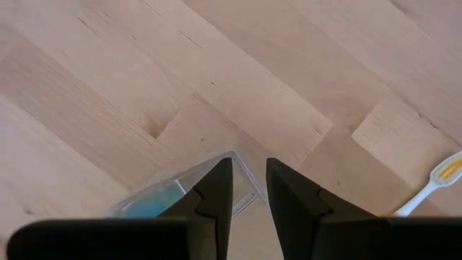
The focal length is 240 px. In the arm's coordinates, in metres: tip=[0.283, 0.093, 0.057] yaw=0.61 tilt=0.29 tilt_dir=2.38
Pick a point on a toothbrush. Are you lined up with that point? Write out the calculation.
Toothbrush: at (446, 172)
Spot straight below the gripper: (249, 146)
Offset right in the image ≈ 0.149 m
Offset up in the image ≈ -0.019 m
Image right, in the arm's axes = (cos(yaw), sin(yaw)) = (cos(0.61), sin(0.61)) = (0.820, 0.573)
Image up, in the arm's axes = (-sin(yaw), cos(yaw)) = (-0.573, 0.820)
Move = offset right · image right + offset up · image up = 0.149 · (0.820, 0.573) + (-0.019) · (-0.573, 0.820) = (0.133, 0.070) m
Goal = tip + move = (0.283, 0.093) + (0.133, 0.070) = (0.416, 0.163) m
Distance to move = √(0.133² + 0.070²) = 0.150 m
Lined up (within 0.02 m)? 0.150 ≥ 0.02, so no
